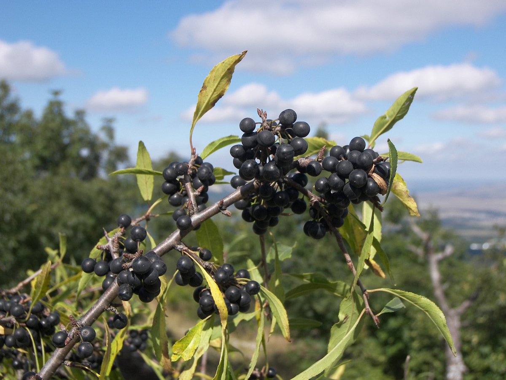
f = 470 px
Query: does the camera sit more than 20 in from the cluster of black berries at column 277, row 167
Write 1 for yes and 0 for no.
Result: 0
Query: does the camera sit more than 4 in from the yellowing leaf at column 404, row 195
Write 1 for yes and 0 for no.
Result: 1
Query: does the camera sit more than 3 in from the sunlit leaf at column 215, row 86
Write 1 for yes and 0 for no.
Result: 1
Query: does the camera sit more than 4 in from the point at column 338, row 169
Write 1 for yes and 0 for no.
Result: 1
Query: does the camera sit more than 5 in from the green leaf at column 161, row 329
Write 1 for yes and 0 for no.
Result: 1
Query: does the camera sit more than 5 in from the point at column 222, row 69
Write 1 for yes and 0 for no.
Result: 1
